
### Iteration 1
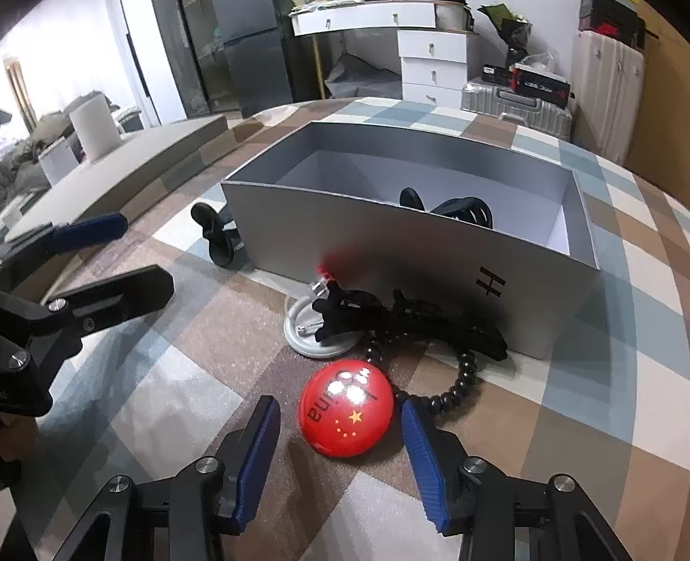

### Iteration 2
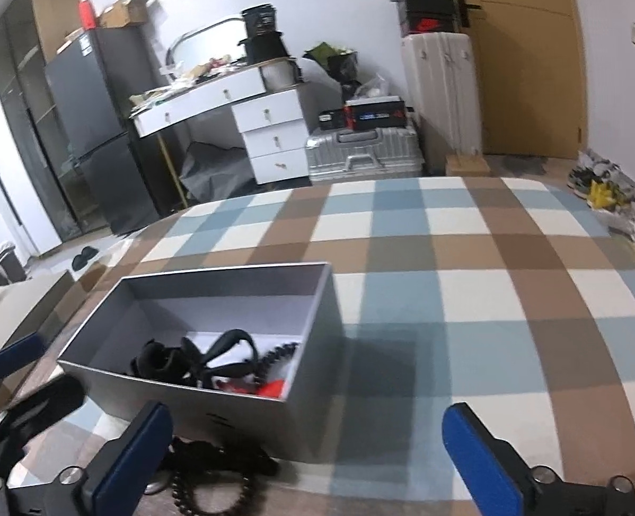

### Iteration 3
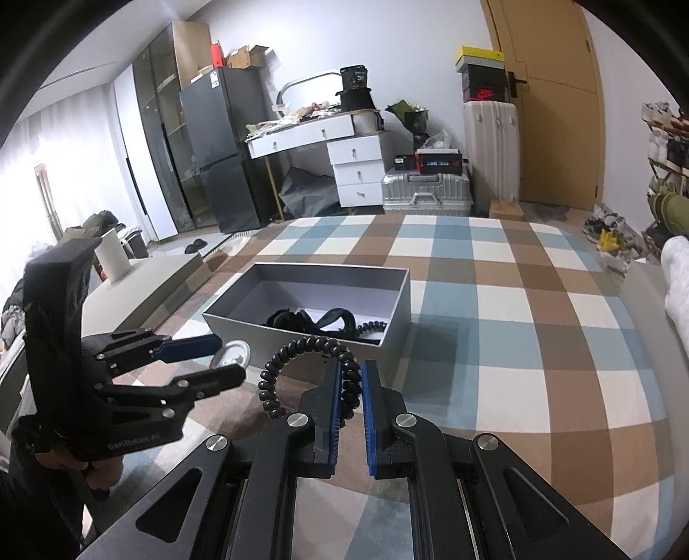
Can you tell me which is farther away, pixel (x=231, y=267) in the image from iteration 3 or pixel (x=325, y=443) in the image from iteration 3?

I'd go with pixel (x=231, y=267) in the image from iteration 3.

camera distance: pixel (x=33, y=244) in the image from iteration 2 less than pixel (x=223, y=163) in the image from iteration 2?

No.

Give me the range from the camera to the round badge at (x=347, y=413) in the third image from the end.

About 11.4cm.

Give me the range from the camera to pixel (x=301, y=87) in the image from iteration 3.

It's about 155.0cm away.

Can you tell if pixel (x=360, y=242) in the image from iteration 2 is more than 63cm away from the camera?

No.

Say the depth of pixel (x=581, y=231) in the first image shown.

About 11.5cm from the camera.

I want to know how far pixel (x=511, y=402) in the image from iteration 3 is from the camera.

The depth is 17.4cm.

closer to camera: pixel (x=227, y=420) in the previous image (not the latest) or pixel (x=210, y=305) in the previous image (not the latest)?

Pixel (x=227, y=420) in the previous image (not the latest) is nearer.

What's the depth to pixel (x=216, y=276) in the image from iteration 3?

Estimated at 44.3cm.

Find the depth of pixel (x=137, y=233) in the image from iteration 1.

Approximately 26.1cm.

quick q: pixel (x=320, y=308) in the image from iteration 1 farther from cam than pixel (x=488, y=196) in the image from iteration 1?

No.

